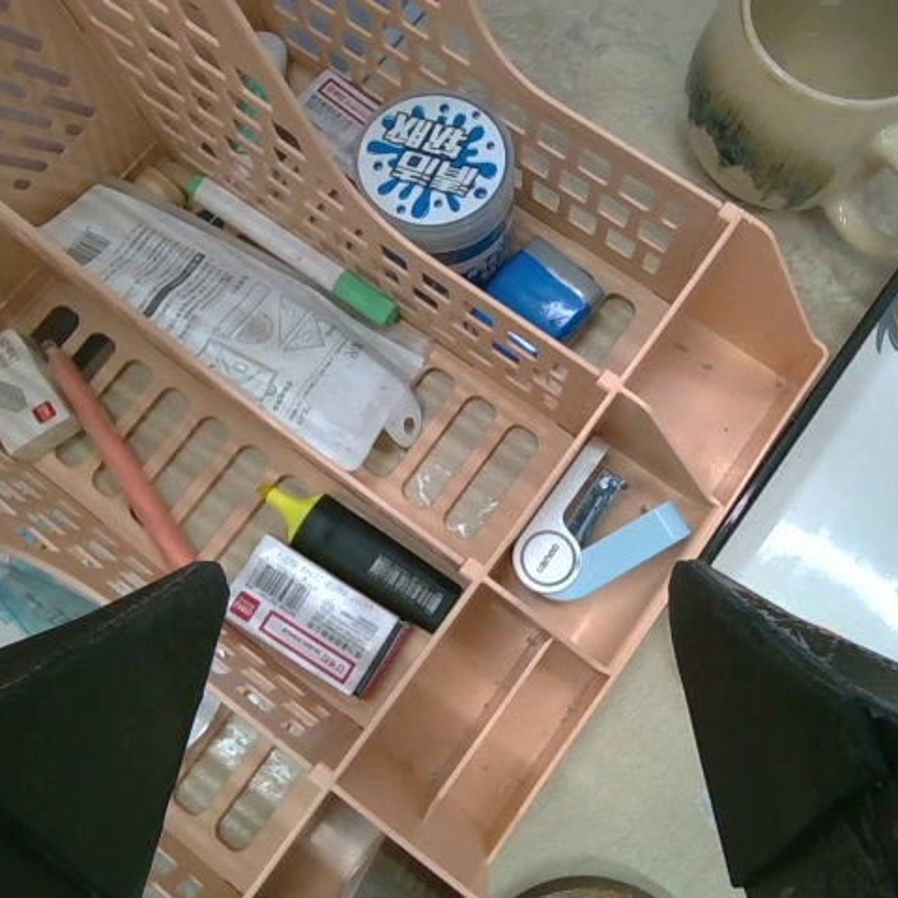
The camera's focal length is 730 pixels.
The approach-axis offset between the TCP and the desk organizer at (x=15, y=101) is 21.2 cm.
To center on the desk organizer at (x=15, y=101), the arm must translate left.
